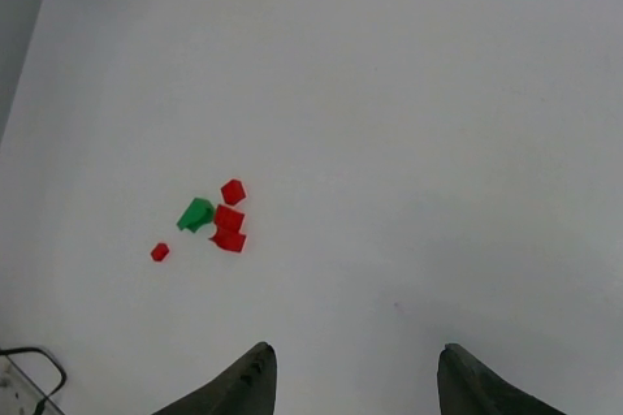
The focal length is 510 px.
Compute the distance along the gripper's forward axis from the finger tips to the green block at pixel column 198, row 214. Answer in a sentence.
The forward offset of the green block at pixel column 198, row 214 from the gripper's fingertips along the gripper's axis is 24.3 cm.
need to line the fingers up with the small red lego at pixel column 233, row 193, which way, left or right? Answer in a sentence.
To grasp the small red lego at pixel column 233, row 193, the jaws have to slide left.
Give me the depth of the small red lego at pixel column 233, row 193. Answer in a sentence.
The estimated depth of the small red lego at pixel column 233, row 193 from the camera is 42.4 cm.
